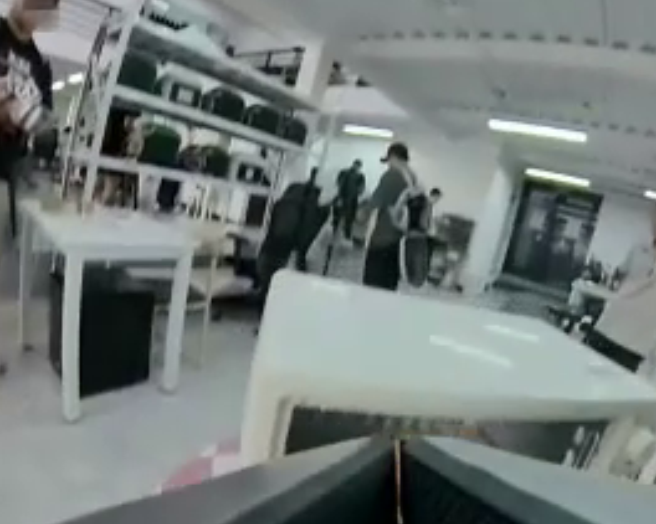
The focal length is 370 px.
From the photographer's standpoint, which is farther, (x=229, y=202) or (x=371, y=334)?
(x=229, y=202)

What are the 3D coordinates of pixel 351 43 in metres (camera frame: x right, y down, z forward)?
(0.199, -2.412, 3.770)

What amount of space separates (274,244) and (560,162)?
409.7cm

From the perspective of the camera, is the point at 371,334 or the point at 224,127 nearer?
the point at 371,334

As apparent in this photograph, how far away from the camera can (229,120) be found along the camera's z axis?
103.90 inches

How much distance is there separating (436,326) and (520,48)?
11.280ft

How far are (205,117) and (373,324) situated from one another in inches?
99.09

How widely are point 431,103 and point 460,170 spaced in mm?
1017

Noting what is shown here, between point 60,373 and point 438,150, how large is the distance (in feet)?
16.24

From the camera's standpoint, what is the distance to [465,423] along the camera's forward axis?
260 mm

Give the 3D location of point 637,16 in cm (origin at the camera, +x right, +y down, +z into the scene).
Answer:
(205.5, -173.6, 173.6)

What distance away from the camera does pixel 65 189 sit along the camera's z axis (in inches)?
93.13

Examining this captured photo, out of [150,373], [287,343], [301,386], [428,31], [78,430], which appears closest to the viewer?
[301,386]

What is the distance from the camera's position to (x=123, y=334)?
65.79 inches

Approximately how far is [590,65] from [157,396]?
12.454ft

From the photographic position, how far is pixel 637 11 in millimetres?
1692

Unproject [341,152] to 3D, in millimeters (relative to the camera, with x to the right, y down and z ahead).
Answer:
(183, -1671, 5579)

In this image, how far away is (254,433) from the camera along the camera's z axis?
23.6 cm

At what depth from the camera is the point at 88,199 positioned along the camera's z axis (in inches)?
80.01

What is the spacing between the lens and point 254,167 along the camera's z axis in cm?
304.8

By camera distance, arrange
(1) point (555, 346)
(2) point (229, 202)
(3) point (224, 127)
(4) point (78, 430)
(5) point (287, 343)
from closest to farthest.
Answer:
1. (5) point (287, 343)
2. (1) point (555, 346)
3. (4) point (78, 430)
4. (3) point (224, 127)
5. (2) point (229, 202)

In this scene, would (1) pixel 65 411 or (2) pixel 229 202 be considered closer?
(1) pixel 65 411

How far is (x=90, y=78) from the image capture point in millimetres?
2197
